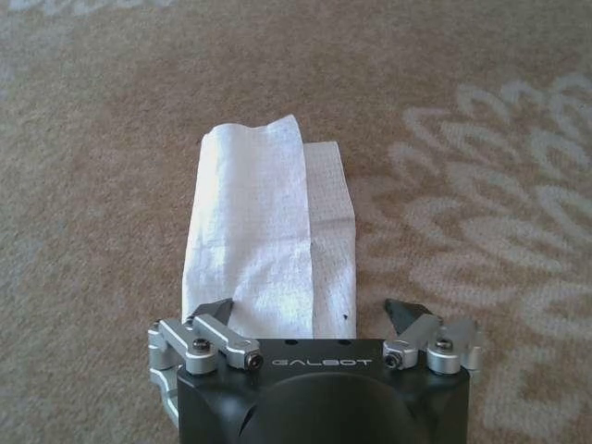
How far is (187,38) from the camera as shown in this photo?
1.254 feet

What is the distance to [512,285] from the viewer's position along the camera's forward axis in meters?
0.22

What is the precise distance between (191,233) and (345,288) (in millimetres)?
103

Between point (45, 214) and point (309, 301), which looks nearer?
point (309, 301)

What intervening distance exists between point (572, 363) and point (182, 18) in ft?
1.52

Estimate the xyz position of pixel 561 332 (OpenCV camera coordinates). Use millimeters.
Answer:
(154, 62, 204)

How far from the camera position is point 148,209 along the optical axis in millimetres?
260

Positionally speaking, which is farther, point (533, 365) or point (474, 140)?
point (474, 140)

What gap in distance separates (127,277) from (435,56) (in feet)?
1.09

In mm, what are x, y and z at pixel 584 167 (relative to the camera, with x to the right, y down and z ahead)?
(217, -41, 266)

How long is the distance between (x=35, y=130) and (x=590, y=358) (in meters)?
0.43

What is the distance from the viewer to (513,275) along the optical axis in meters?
0.22

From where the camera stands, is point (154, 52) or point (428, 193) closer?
point (428, 193)

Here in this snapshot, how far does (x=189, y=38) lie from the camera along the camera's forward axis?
0.38m

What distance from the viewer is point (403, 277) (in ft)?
0.74

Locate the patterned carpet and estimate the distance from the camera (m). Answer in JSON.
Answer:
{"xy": [481, 139], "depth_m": 0.286}

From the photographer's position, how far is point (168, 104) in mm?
325

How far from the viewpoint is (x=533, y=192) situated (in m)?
0.26

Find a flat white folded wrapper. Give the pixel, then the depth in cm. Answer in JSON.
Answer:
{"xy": [254, 240], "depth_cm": 22.7}
